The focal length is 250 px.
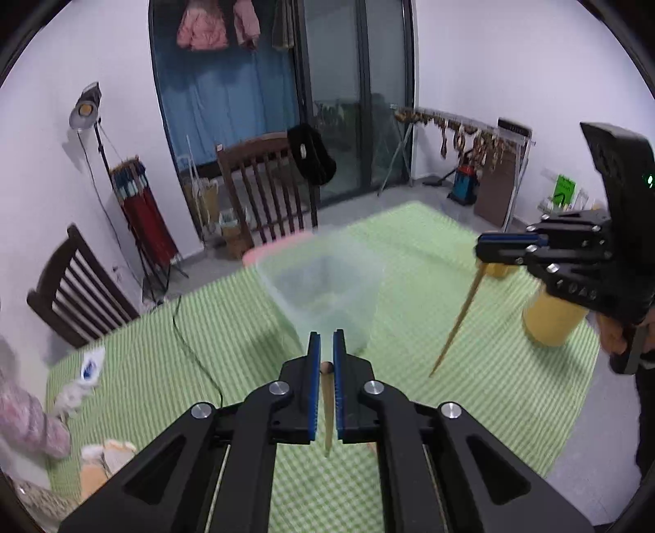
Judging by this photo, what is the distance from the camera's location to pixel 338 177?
2.350m

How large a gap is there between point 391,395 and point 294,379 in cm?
3.7

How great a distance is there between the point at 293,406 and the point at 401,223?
737mm

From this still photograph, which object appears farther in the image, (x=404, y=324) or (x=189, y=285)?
(x=189, y=285)

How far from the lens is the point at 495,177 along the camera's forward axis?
5.711 ft

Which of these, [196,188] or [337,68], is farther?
[196,188]

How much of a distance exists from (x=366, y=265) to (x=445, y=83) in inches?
107.70

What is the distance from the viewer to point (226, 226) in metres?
1.657

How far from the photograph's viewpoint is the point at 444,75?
1761 mm

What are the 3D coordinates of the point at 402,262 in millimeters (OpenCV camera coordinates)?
(194, -35, 606)

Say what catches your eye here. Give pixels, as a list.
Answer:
- clear container [324, 291]

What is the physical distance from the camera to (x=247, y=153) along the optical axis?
89.9cm

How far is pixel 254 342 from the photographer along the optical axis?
46.9 centimetres

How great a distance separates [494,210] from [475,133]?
2.520ft

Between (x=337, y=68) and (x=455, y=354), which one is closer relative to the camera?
(x=455, y=354)

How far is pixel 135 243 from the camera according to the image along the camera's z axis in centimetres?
130.8

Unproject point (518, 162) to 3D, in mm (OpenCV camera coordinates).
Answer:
(1358, -797, 1237)

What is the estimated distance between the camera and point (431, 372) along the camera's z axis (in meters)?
0.390
